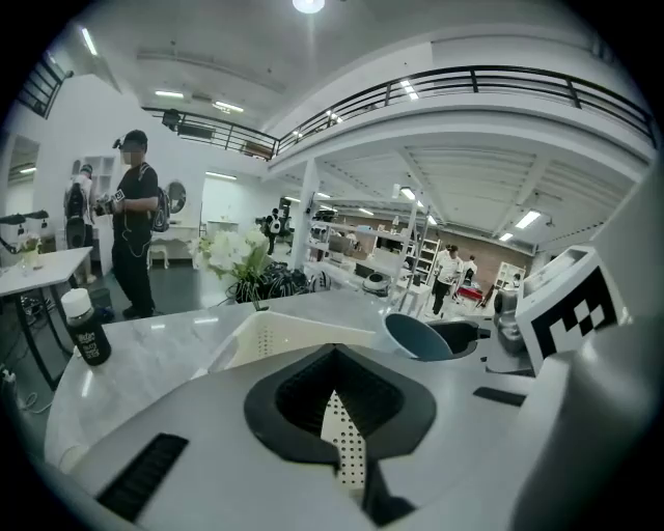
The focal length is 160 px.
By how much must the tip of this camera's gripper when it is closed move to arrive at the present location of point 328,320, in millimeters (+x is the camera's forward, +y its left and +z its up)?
(451, 19, -139)

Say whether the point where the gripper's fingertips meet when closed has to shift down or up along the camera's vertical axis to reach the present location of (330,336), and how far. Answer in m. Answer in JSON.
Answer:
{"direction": "down", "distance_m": 0.081}

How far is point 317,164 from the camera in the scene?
9.044 feet

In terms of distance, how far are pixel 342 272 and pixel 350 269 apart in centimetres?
43.4

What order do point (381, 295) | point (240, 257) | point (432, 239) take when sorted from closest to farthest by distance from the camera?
point (240, 257), point (381, 295), point (432, 239)

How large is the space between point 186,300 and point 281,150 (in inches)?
182.66

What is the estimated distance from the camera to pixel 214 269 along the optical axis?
253mm

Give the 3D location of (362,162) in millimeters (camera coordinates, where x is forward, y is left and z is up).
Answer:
(2801, -635, 2167)

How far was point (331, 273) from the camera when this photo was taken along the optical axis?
2.734 meters

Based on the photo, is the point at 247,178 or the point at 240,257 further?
the point at 247,178

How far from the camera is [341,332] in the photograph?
29.5 centimetres

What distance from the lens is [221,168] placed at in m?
3.259

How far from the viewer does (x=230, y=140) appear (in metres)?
3.183

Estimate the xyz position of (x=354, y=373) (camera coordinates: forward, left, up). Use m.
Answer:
(0.079, -0.013, -0.059)

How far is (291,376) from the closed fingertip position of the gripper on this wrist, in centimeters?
5.5

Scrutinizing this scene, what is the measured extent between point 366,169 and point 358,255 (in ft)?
7.299

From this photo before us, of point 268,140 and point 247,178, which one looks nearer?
point 268,140

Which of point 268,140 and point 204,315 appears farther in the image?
point 268,140

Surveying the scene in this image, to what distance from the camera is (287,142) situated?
3751 mm

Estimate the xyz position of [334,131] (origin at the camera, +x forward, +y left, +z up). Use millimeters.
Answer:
(2061, -54, 2230)

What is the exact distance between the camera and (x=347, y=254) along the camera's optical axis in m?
2.292

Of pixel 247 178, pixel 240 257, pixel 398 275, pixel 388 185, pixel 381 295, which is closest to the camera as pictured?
pixel 240 257

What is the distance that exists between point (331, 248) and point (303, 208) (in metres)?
1.051

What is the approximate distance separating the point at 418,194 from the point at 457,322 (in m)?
1.797

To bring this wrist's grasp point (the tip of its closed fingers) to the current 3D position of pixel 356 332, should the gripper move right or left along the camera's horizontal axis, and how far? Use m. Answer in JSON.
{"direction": "right", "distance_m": 0.041}

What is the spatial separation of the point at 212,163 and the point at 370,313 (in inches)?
196.31

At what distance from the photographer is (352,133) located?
192.5cm
